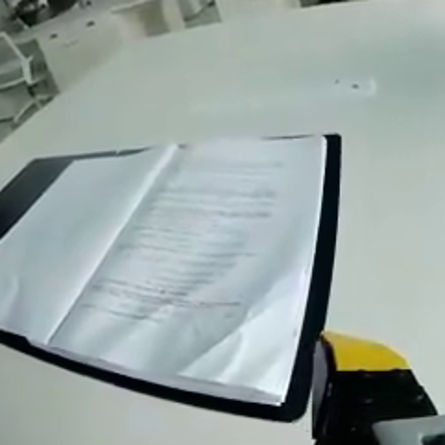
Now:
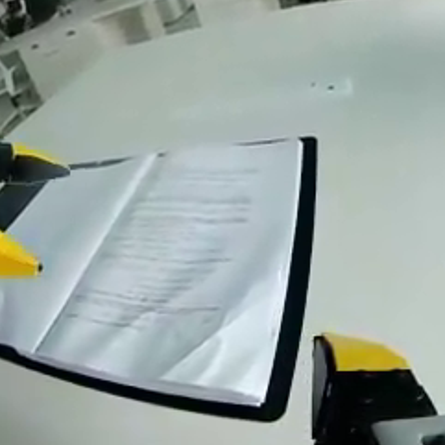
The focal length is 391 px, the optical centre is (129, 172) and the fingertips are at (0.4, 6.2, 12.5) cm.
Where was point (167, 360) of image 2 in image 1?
[185, 356]
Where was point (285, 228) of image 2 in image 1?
[308, 224]
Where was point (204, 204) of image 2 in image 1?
[226, 197]
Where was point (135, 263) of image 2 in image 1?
[154, 254]
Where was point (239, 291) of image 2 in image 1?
[261, 287]
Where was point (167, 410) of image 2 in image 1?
[183, 407]
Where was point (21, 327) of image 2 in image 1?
[34, 316]
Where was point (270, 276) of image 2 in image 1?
[293, 272]
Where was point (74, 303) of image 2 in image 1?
[90, 293]
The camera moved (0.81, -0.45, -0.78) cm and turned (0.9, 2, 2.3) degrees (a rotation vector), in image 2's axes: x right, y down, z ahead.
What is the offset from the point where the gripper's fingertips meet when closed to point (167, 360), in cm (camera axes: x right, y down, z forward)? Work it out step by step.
Same point in image 1: (185, 356)
Lens distortion: too large to triangulate
Depth ~ 23.9 cm
Right of the camera ~ 2.5 cm
Down from the camera ~ 12.6 cm
Offset = (right, down, depth) - fingertips = (2.5, 12.6, 23.9) - (0.4, 6.2, 12.5) = (2.1, 6.4, 11.4) cm
Between the fingers? no
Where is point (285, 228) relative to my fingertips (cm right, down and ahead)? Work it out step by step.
Same point in image 1: (308, 224)
Lens distortion: too large to triangulate
Depth ~ 30.8 cm
Right of the camera ~ 13.1 cm
Down from the camera ~ 4.6 cm
Offset = (right, down, depth) - fingertips = (13.1, 4.6, 30.8) - (0.4, 6.2, 12.5) = (12.7, -1.6, 18.3) cm
Between the fingers? no
